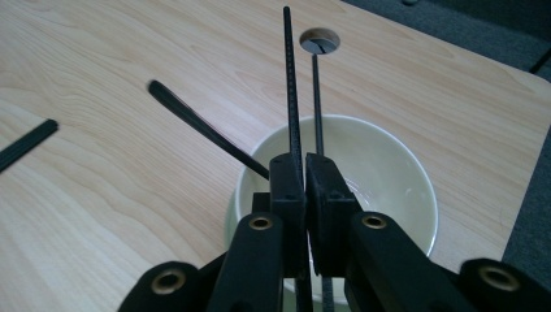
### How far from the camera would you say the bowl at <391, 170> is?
roughly 0.198 meters

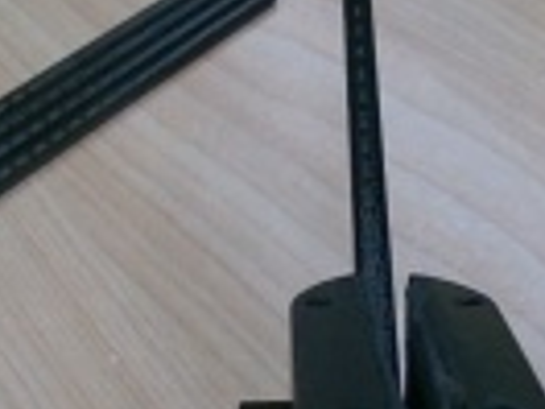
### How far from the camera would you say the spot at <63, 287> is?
roughly 0.192 meters

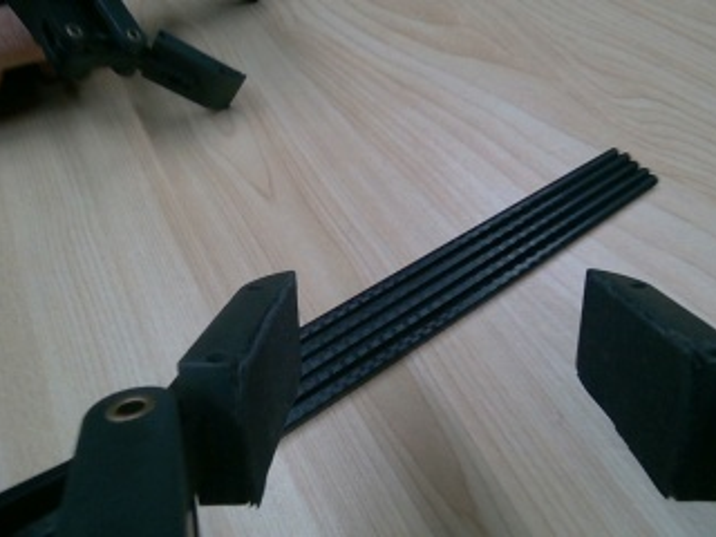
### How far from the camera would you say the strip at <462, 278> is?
roughly 0.168 meters

